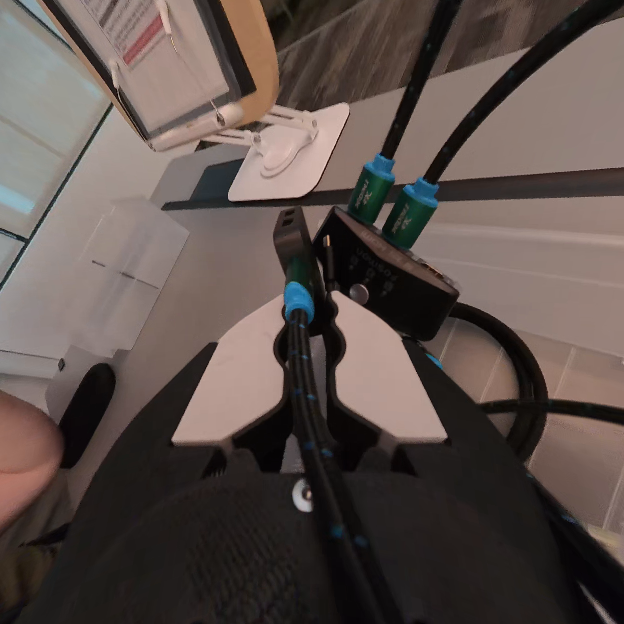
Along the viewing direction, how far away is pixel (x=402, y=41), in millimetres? The camera is 1570 mm from pixel (x=402, y=41).
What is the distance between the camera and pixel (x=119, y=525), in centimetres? Roughly 4.9 cm from the viewpoint.
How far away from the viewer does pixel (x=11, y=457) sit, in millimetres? Roughly 427 mm.
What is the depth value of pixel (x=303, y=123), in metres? Estimated at 0.376 m.
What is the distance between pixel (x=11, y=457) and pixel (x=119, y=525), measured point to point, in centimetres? ~62.2 cm
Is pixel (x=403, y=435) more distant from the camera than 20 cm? no
